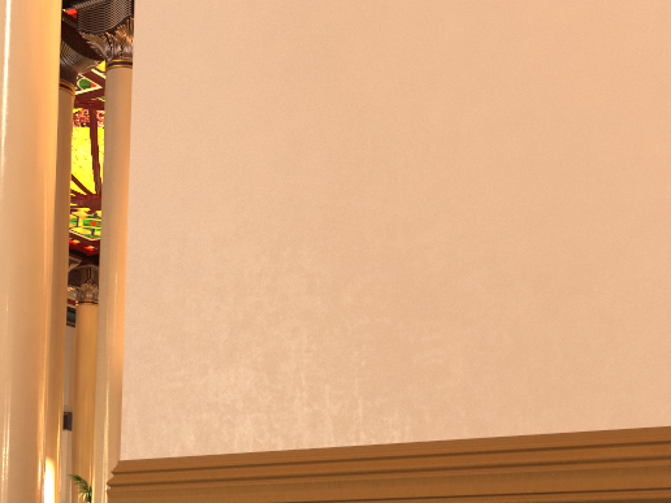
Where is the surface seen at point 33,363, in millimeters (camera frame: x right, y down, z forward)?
(-1356, 503, 5230)

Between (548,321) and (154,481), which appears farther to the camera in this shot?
(154,481)

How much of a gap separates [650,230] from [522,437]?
19.2 inches

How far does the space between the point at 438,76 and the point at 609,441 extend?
0.94 meters

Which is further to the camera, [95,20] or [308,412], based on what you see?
[95,20]

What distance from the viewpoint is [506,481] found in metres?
2.32

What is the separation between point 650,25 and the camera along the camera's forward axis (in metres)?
2.47

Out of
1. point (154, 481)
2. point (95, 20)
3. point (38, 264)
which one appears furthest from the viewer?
point (95, 20)

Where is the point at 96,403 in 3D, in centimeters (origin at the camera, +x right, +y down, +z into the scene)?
(-194, 123, 938)

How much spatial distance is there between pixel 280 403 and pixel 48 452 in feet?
24.4

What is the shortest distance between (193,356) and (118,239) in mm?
6990

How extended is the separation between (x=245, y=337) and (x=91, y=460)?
14.8 metres

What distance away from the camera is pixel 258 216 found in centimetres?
287

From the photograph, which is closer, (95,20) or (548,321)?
(548,321)

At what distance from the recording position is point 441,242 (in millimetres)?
2586

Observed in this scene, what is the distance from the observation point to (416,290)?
8.48 ft

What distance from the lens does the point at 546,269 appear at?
2437 millimetres

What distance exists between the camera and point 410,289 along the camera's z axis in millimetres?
2596

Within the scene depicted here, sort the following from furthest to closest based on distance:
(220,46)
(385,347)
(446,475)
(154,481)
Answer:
(220,46)
(154,481)
(385,347)
(446,475)

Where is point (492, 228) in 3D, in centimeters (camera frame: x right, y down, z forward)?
(34, -5, 253)

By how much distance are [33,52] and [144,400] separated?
10.2ft

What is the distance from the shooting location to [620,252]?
7.75 feet

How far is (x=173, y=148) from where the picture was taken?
10.0ft
